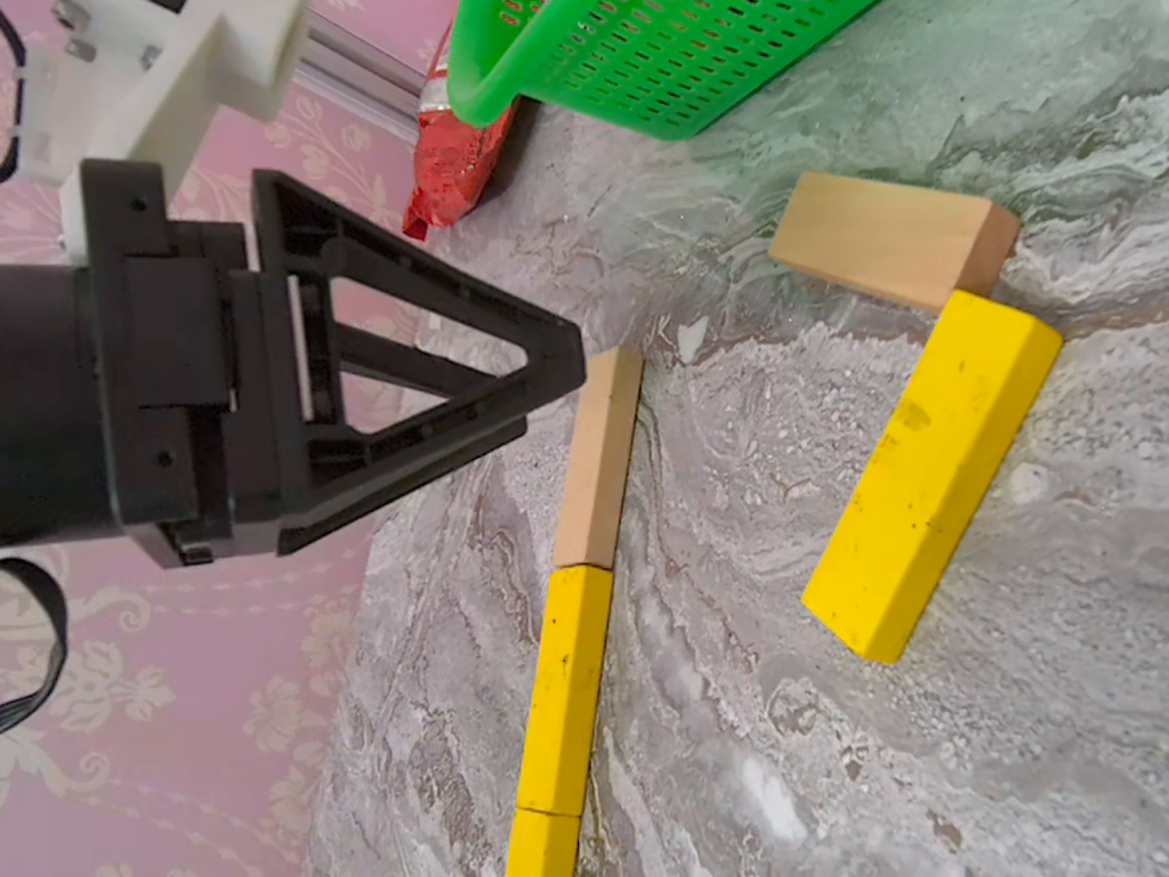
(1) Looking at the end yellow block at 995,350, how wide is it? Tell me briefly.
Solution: Probably around 0.031 metres.
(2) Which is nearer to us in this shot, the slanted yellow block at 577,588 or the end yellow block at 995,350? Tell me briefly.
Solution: The end yellow block is in front.
